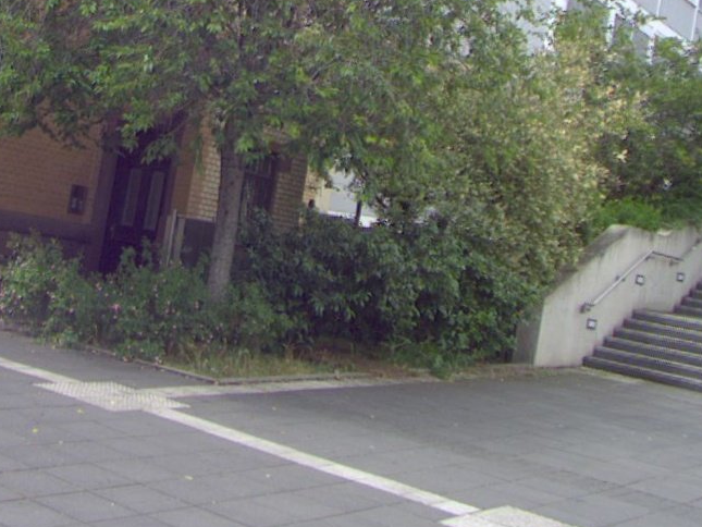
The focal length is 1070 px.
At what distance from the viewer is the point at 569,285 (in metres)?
15.8

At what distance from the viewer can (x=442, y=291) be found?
12824mm

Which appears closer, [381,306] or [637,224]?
[381,306]

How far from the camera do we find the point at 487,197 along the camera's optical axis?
14.7 metres

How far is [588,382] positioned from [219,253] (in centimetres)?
551

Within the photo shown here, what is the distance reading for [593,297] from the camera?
16.5 meters

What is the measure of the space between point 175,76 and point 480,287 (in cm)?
586

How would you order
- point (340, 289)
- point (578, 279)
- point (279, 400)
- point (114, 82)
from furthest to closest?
point (578, 279)
point (340, 289)
point (279, 400)
point (114, 82)

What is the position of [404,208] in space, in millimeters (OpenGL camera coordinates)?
(729, 798, -16614)

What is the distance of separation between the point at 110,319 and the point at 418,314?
157 inches

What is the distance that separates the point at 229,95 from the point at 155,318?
93.2 inches

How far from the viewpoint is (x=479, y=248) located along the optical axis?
14.4m

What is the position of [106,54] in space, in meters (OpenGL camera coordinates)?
(-2.08, 1.73, -8.99)

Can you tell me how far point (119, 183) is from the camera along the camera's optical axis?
15.3m

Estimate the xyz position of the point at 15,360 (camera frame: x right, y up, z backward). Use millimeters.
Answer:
(-2924, -847, -9138)

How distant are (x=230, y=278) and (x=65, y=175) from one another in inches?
173

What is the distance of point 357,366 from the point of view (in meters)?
11.9

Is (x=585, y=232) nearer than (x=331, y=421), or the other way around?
(x=331, y=421)

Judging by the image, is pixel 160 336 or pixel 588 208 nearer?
pixel 160 336

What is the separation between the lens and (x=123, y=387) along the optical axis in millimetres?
8654

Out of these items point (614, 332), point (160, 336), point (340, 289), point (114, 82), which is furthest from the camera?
point (614, 332)

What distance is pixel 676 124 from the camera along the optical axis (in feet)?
65.8

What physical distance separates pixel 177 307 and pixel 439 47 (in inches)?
139
